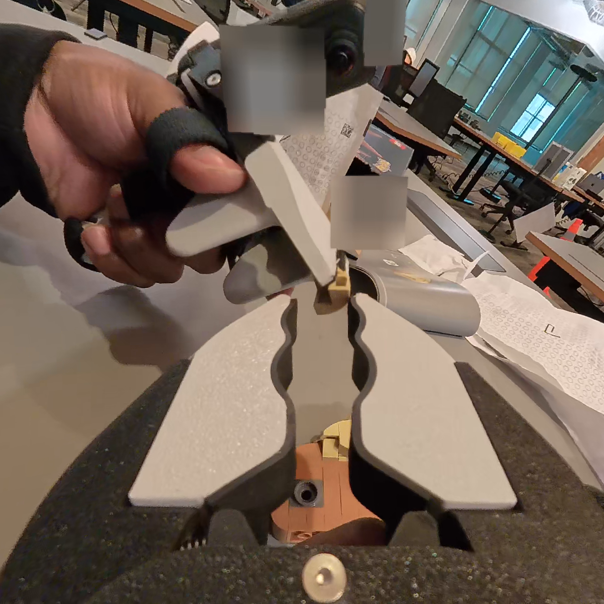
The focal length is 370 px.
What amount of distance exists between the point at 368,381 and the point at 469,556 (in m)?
0.042

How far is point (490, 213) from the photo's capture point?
15.955 ft

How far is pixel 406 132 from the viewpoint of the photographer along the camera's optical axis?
94.42 inches

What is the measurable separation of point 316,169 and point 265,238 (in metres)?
0.261

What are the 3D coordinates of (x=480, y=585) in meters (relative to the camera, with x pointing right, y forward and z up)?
(0.024, 0.045, -0.038)

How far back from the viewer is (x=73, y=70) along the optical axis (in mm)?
172

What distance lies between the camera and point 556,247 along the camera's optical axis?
5.394 ft

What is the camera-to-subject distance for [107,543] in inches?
2.22

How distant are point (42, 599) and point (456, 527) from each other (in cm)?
6.2

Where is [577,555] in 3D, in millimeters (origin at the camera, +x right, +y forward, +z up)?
(43, 51, -39)

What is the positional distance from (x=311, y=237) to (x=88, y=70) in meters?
0.129

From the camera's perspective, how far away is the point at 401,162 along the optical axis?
20.93 inches

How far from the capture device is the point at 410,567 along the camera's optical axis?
4.8cm

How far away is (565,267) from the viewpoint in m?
1.511

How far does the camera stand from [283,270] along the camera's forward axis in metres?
0.180

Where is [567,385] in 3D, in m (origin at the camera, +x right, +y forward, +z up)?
(0.267, 0.345, -0.083)
